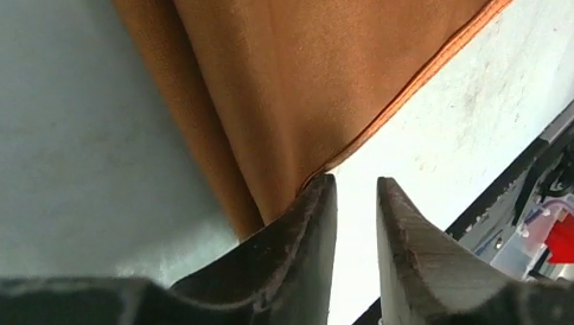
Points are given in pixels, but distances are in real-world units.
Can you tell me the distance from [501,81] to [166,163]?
0.627ft

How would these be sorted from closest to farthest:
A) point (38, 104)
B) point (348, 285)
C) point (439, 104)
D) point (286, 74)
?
point (38, 104) → point (286, 74) → point (439, 104) → point (348, 285)

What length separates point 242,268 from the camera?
83 mm

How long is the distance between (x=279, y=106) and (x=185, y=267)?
0.05 meters

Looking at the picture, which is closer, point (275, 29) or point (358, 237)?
point (275, 29)

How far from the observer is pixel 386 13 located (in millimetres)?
126

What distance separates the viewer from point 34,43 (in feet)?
0.25

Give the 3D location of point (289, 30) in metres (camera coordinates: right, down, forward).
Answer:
(0.001, -0.027, 0.105)

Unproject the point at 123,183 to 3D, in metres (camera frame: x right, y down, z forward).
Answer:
(-0.030, 0.004, 0.101)

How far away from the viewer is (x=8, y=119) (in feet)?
0.26

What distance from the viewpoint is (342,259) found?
205 millimetres

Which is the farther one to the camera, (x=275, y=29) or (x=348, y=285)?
(x=348, y=285)

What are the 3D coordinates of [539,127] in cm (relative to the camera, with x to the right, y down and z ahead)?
(19.2, -2.6, 36.6)

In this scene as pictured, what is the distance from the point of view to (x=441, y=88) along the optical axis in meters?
0.19

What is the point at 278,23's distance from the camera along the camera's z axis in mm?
101

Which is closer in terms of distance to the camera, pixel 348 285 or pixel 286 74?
pixel 286 74

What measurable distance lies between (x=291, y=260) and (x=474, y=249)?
34.9 cm

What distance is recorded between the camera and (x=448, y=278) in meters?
0.07

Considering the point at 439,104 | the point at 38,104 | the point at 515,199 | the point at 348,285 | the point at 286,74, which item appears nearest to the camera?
the point at 38,104

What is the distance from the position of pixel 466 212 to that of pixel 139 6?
0.30m

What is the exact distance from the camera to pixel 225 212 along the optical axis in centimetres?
12.2

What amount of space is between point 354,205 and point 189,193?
0.274ft

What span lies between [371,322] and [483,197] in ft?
0.43
